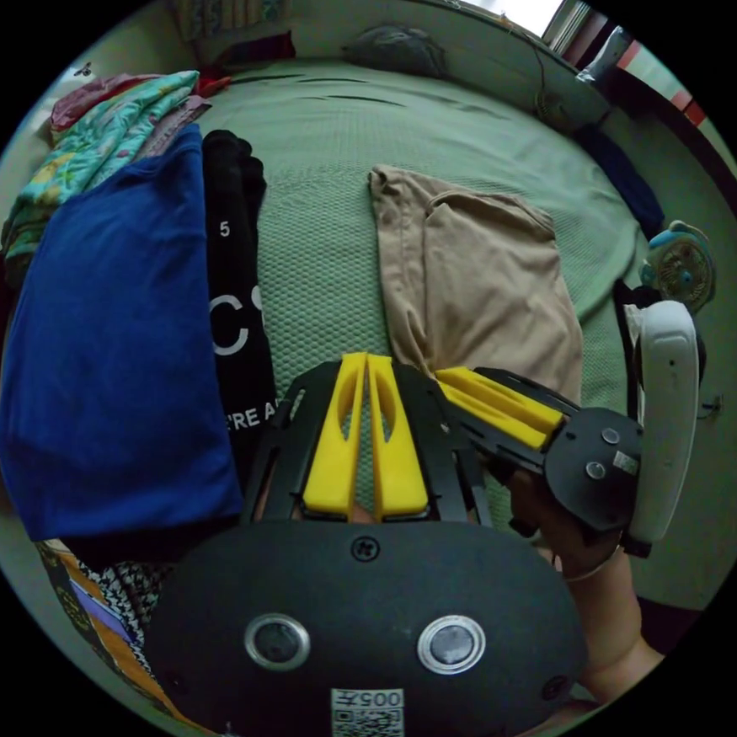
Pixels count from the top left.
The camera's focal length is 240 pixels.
<question>I wonder if point 427,477 is further away from the camera than point 517,412.</question>
<answer>no</answer>
<question>Taking point 164,435 as the reference, how far behind it is point 427,274 in depth?</question>
<answer>11.0 cm</answer>
<question>Which is nearest the camera out of point 523,413 and point 274,218?</question>
<answer>point 523,413</answer>
<question>What distance is point 190,354 from the camera at?</question>
<answer>11.6 cm</answer>
<question>How far do you reckon point 190,354 is from point 274,218?</question>
<answer>18.6 cm</answer>
